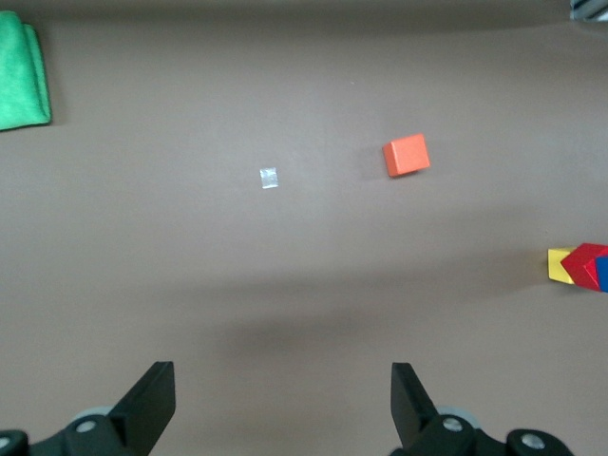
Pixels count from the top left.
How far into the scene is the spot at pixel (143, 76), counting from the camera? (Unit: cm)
I'd say 55.7 cm.
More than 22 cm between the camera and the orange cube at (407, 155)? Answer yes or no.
Yes
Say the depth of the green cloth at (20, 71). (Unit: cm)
The camera is 53.6 cm from the green cloth at (20, 71).
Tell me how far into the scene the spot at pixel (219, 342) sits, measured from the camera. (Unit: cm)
58.8 cm or so.
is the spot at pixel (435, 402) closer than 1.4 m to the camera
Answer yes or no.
Yes
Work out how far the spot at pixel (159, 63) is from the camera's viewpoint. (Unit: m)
Somewhere near 0.556 m.
